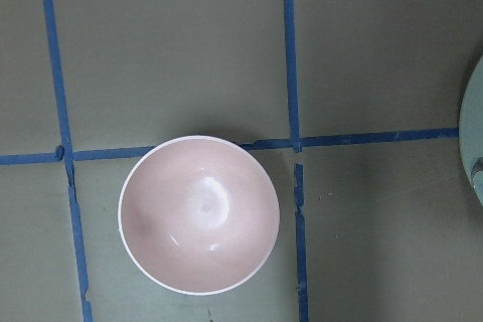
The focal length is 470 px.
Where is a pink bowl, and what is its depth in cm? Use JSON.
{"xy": [198, 214], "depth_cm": 48.9}
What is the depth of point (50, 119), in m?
0.479
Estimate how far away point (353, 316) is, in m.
0.515
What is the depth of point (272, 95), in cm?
47.6
